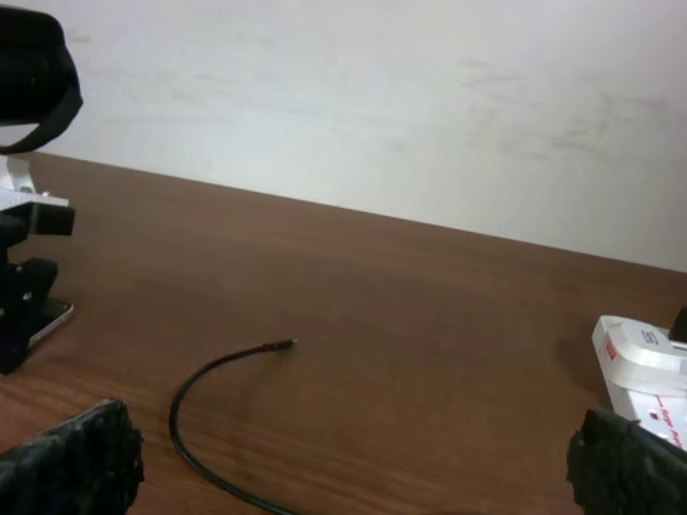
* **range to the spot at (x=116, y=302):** 41.5 centimeters
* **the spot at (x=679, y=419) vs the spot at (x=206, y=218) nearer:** the spot at (x=679, y=419)
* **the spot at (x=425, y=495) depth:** 27.5 centimeters
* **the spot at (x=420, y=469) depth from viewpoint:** 28.9 centimeters
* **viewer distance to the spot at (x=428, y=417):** 32.9 centimeters
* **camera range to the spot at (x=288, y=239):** 55.0 centimeters
